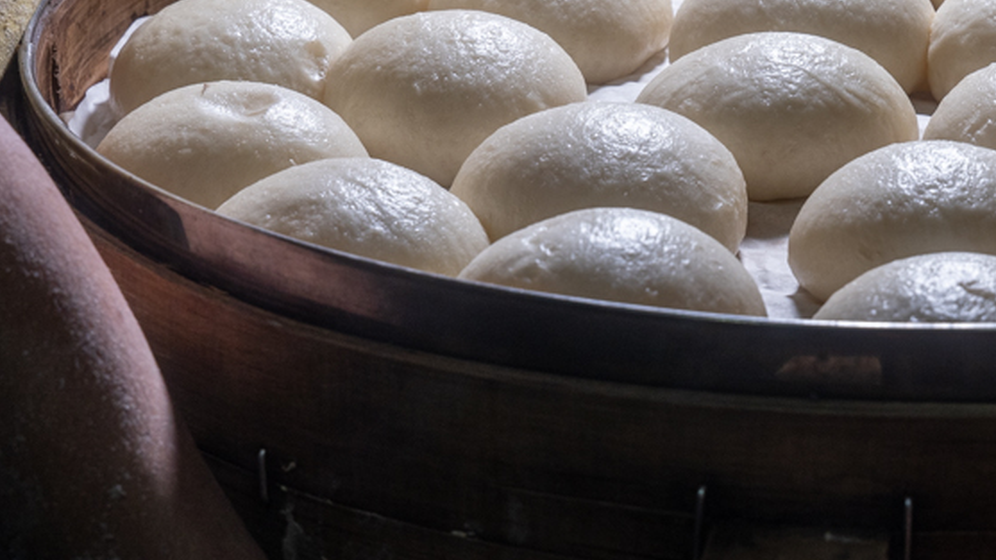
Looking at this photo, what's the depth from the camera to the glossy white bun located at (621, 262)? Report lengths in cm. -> approximately 70.7 cm
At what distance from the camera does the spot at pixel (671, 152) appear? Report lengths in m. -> approximately 0.796 m
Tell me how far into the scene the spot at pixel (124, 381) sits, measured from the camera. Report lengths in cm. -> approximately 65.7 cm
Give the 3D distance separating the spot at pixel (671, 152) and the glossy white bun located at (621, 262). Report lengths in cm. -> approximately 9.6 cm
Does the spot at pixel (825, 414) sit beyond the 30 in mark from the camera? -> no
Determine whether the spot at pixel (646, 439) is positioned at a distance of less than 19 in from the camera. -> no
